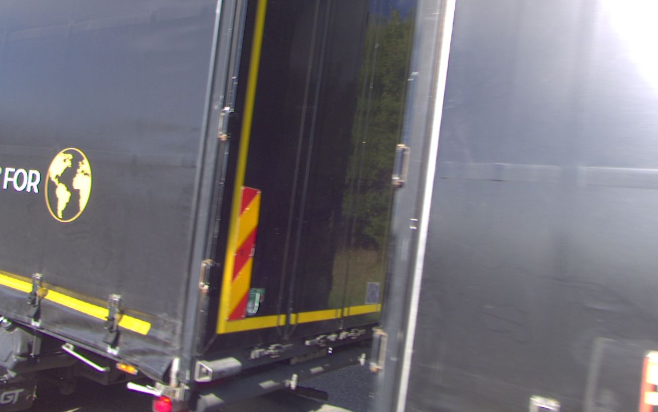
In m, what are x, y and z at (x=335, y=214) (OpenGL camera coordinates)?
(0.03, -0.05, -2.75)

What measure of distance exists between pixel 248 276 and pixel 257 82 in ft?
2.61

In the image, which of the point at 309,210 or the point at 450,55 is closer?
the point at 450,55

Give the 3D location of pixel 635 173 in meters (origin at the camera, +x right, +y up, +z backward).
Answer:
(0.77, 0.08, -1.33)

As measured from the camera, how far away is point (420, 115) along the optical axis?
1674 millimetres

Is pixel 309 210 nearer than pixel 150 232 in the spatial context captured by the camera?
No

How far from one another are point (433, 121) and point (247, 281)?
3.62 feet

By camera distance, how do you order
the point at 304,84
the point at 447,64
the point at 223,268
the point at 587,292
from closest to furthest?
the point at 587,292 < the point at 447,64 < the point at 223,268 < the point at 304,84

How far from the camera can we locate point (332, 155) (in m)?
2.54

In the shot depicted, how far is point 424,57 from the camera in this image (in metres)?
1.65

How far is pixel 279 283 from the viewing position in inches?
89.2

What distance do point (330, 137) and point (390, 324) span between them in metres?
1.79

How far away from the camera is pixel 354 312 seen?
3.27 metres

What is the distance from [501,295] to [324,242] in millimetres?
1103

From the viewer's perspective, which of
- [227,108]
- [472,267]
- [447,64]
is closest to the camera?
[472,267]

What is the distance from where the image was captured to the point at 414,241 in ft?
5.43

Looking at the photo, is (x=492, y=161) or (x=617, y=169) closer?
(x=617, y=169)

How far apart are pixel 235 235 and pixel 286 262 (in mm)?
341

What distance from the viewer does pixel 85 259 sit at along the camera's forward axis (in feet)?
7.72

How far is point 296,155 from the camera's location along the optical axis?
7.74 feet

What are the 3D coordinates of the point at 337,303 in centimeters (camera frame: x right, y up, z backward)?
(5, -52, -288)

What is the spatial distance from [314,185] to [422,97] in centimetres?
78

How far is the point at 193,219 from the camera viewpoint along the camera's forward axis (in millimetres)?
2090
